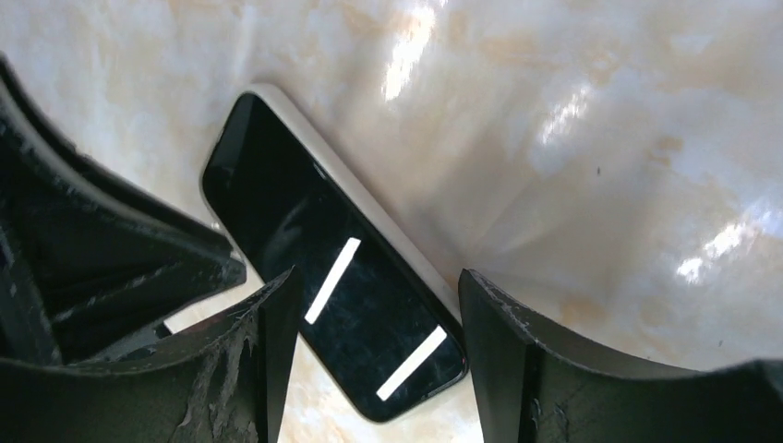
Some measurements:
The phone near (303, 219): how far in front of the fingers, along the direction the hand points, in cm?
3.1
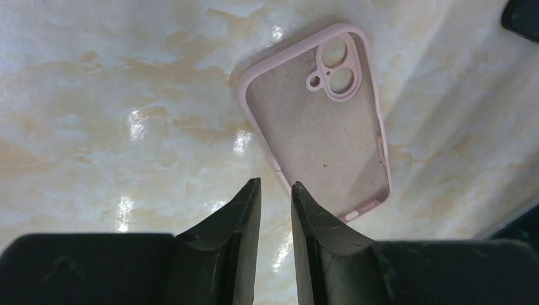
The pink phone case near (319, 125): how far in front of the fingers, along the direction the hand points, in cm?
4.7
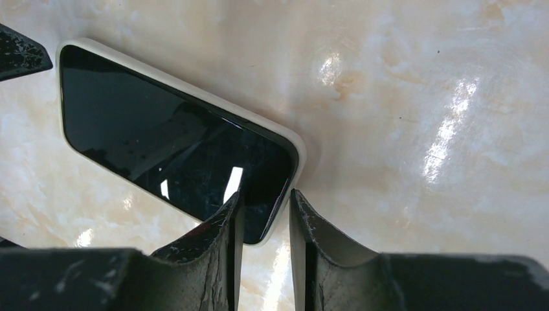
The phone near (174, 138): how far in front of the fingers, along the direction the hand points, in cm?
2.7
